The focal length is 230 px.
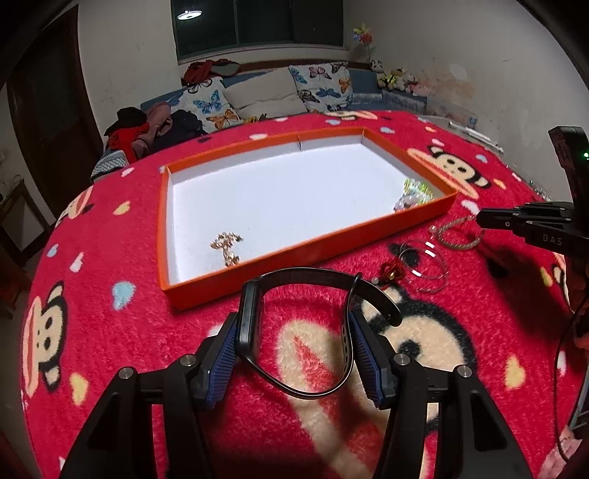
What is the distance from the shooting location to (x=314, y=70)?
1413 mm

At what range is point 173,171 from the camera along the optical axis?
241mm

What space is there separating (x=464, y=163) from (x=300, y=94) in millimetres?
1659

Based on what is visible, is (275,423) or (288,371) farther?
(288,371)

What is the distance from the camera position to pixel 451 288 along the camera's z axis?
0.157m

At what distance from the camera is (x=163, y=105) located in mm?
1062

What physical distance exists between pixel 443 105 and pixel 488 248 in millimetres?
2002

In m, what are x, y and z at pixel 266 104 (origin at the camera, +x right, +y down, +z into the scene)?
(-0.217, -1.133, 1.406)

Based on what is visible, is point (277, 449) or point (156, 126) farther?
point (156, 126)

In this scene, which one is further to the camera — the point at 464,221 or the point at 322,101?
the point at 322,101

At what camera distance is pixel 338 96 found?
1.578 m

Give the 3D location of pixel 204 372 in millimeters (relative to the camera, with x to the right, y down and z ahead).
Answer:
(-32, 41, 68)

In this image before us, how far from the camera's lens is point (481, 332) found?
5.04 inches

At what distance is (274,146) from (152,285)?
22.8 cm

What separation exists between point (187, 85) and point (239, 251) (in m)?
1.908

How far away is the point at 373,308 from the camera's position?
151 mm

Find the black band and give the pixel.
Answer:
(306, 295)

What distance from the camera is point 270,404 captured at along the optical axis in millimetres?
112
